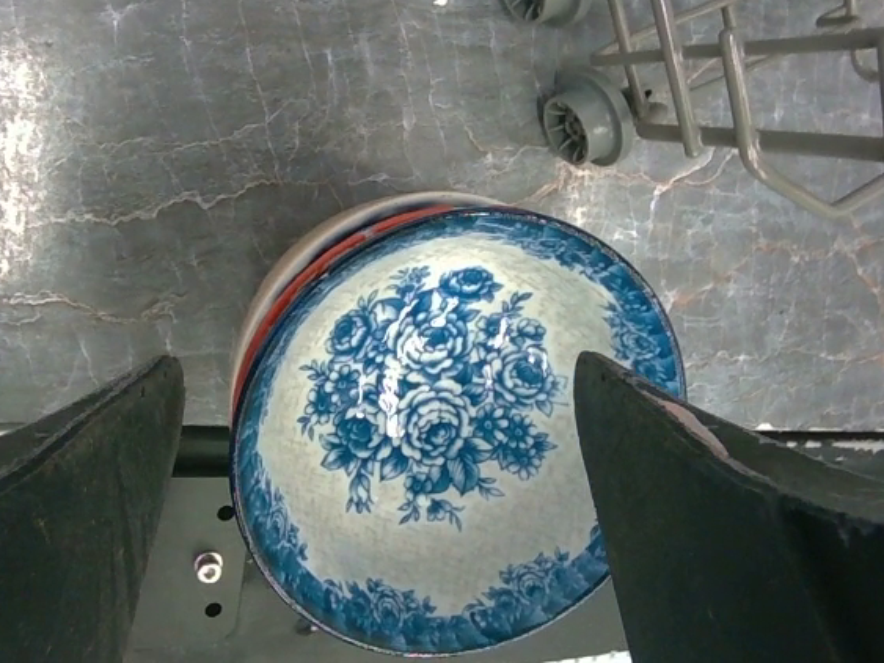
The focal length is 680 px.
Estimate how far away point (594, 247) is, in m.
0.163
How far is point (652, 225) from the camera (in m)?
0.289
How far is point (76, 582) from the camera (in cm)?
9.8
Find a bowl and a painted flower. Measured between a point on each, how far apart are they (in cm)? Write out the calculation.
Bowl: at (415, 506), depth ≈ 20.8 cm
Painted flower: at (467, 285), depth ≈ 19.9 cm
Difference across the image ≈ 7.0 cm
Depth difference = 20.8 − 19.9 = 0.9 cm
Straight-line distance = √(difference across the image² + depth difference²) = √(7.0² + 0.9²) = 7.1 cm
